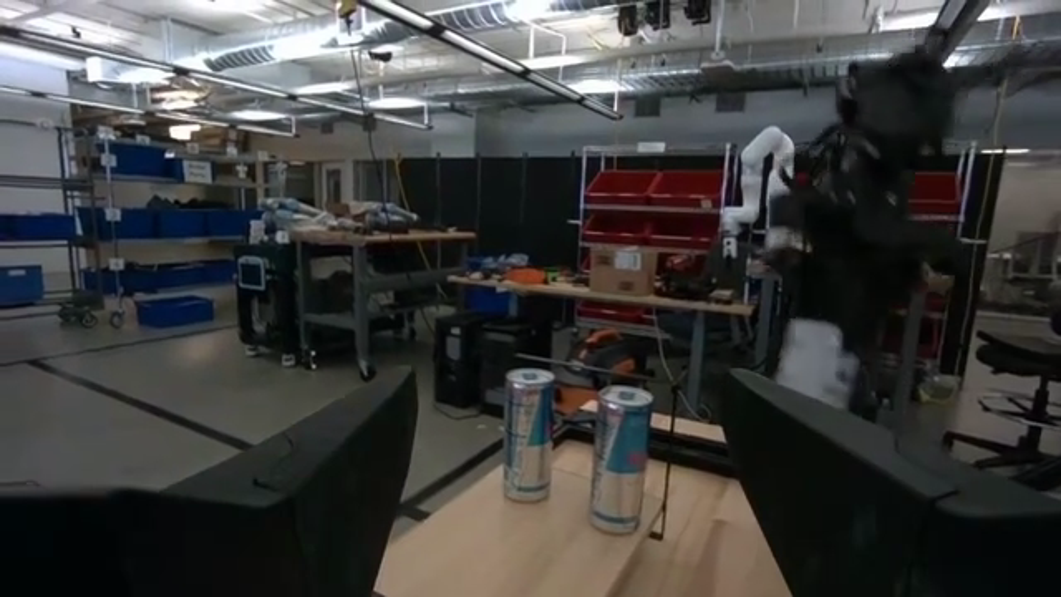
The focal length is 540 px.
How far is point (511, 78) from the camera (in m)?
5.069
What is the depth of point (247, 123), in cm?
532.2
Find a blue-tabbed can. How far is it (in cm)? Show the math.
Pixel: (624, 403)
Opposite edges: (613, 533), (626, 388)
Apparent span = sqrt((626 - 613)^2 + (533 - 388)^2) = 146 px
Actual span: about 14.3 cm
Distance = focal length * actual span / apparent span = 540 * 14.3 / 146 = 52.9 cm
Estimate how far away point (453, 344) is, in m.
3.311
